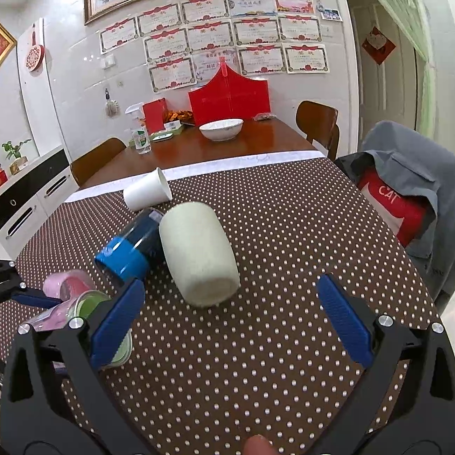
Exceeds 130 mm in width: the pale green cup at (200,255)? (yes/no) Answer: No.
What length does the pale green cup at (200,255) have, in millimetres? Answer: 125 mm.
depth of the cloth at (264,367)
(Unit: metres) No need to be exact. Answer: 0.16 m.
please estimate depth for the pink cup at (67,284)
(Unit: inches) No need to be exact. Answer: 8 in.
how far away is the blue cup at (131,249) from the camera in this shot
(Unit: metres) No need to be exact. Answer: 0.24 m.
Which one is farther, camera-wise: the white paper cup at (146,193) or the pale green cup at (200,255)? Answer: The white paper cup.
